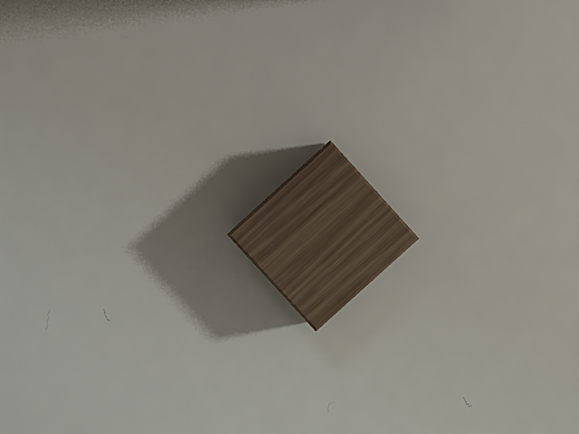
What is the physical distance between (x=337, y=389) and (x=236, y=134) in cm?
9.5

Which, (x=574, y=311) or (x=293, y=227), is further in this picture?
(x=574, y=311)

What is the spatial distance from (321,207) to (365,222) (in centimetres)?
1.5

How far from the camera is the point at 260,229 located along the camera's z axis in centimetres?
31.2

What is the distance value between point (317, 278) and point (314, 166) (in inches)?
1.41

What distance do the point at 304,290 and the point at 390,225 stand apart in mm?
35

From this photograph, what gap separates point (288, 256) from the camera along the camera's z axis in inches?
12.28

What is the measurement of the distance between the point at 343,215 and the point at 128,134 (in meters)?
0.081

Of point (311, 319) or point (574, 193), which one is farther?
point (574, 193)

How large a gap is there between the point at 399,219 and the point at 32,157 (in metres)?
0.127

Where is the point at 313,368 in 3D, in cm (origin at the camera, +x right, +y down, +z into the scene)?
(0.8, 5.3, 33.7)

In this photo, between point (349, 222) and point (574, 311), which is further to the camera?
point (574, 311)

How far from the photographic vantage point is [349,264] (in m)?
0.312

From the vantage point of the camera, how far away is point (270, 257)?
312 millimetres

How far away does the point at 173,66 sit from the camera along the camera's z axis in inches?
13.08

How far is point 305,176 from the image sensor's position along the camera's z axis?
0.311 meters

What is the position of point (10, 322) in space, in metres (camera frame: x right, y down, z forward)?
(-0.097, 0.036, 0.337)

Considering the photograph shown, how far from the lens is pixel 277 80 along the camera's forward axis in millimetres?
333

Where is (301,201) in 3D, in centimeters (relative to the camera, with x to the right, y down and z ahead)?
(0.4, -0.5, 31.1)

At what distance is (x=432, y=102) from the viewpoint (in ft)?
1.092

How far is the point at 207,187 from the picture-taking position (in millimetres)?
334
